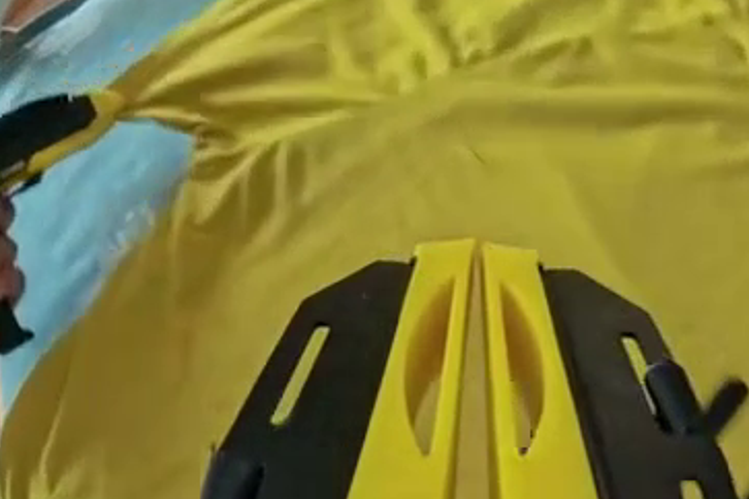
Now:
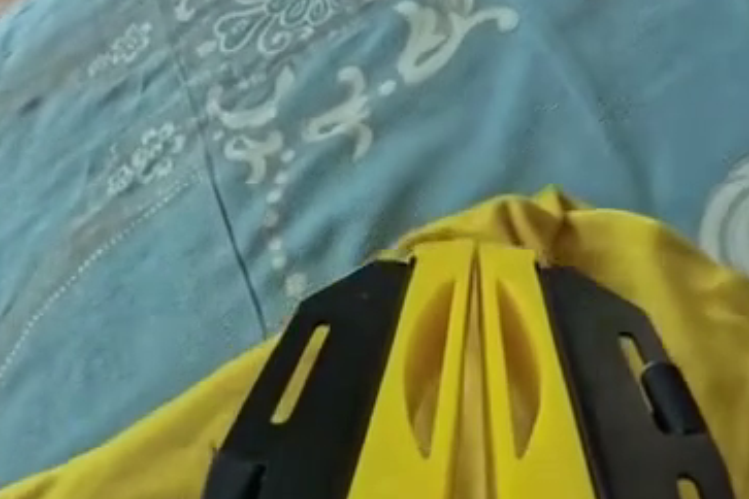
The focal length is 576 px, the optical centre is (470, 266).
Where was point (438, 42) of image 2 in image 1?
out of view
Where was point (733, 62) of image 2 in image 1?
out of view
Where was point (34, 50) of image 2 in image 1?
out of view
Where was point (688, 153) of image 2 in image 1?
out of view
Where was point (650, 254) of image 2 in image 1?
out of view
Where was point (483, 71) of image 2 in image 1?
out of view
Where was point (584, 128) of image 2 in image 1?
out of view
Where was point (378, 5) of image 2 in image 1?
out of view
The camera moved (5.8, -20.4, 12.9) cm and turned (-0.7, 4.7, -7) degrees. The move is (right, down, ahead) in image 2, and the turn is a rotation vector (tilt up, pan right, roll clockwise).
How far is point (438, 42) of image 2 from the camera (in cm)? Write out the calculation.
Same point in image 1: out of view, so can't triangulate
Depth by eye ≈ 29.3 cm
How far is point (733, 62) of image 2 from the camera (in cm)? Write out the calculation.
Same point in image 1: out of view, so can't triangulate
Depth by eye ≈ 26.1 cm
